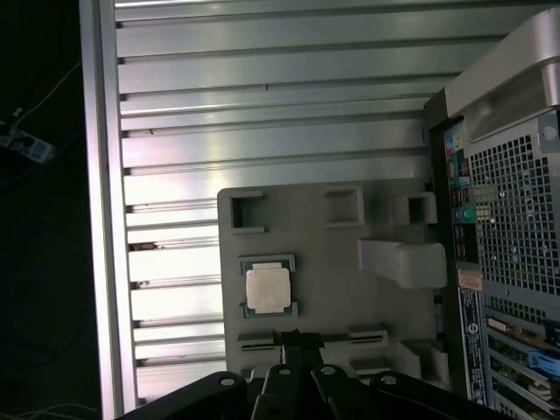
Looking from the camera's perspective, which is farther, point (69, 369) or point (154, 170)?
point (69, 369)

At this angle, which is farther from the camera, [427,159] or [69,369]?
[69,369]

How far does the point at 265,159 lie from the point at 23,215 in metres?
1.156

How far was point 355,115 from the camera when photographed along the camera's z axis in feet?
1.214

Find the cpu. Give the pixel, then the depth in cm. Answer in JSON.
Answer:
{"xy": [267, 290], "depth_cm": 33.8}

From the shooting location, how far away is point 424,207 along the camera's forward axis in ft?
1.096

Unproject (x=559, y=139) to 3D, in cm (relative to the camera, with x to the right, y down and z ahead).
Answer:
(17.5, -4.7, 21.4)

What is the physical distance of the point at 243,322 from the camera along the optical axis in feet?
1.149

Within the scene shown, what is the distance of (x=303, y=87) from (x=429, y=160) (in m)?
0.155

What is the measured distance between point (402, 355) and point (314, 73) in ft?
1.001

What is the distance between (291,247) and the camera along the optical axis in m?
0.355

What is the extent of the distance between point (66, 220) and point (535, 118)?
1.287 meters

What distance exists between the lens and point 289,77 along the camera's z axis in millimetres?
369

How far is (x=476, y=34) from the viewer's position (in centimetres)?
37.4

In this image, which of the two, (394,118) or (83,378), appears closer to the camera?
(394,118)

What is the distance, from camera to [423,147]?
1.215 feet

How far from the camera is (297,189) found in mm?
358

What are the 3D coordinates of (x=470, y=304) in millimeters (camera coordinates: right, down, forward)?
(192, 91, 346)
